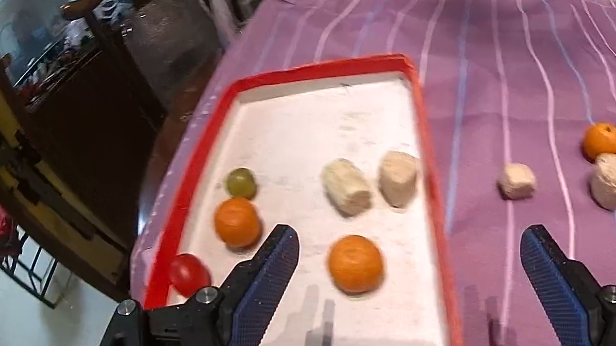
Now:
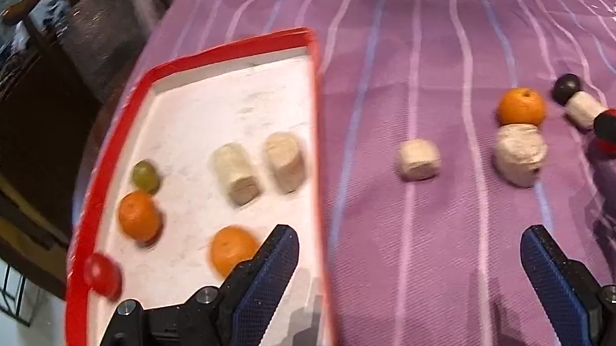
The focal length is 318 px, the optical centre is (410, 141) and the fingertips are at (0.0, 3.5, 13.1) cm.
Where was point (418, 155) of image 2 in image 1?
[521, 177]
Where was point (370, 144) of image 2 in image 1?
[471, 166]
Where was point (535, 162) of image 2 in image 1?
out of view
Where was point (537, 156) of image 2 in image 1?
out of view
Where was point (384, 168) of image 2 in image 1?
[487, 188]
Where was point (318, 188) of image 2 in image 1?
[430, 204]
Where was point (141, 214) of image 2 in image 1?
[243, 221]
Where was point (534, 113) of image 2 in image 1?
[614, 145]
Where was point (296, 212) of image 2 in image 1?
[407, 225]
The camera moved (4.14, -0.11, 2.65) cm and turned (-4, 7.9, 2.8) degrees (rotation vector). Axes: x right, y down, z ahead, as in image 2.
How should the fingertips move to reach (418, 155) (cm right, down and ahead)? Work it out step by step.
Same point in image 1: (521, 177)
Lens distortion: too large to triangulate
Depth: about 19.0 cm
Right of the camera = (x - centre x) * depth / focal length = (418 - 410) * 19.0 / 318 = 0.5 cm
Down from the camera = (y - centre y) * depth / focal length = (155 - 141) * 19.0 / 318 = 0.8 cm
Offset = (right, down, depth) - fingertips = (0.5, 0.8, 19.0) - (0.0, 3.5, 13.1) = (0.5, -2.7, 5.9) cm
Between the fingers? no
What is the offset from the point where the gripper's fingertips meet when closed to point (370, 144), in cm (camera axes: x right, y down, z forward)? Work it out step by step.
Same point in image 1: (471, 166)
Lens distortion: small
With the camera's turn undone = (471, 166) rotated by (4, -7.9, -2.8) degrees = (427, 142)
Disparity in x = 427 - 370 = 57 px
Pixels from centre = 427 - 410 = 17 px
Depth = (focal length * move right - pixels from centre * move ahead) / disparity = (318 * 4.14 - 17 * 2.65) / 57 = (1316.52 - 45.05) / 57 = 1271.47 / 57 = 22.3 cm
Right of the camera = (x - centre x) * depth / focal length = (370 - 410) * 22.3 / 318 = -2.8 cm
Down from the camera = (y - centre y) * depth / focal length = (144 - 141) * 22.3 / 318 = 0.2 cm
Offset = (right, down, depth) - fingertips = (-2.8, 0.2, 22.3) - (0.0, 3.5, 13.1) = (-2.8, -3.3, 9.2) cm
Between the fingers? no
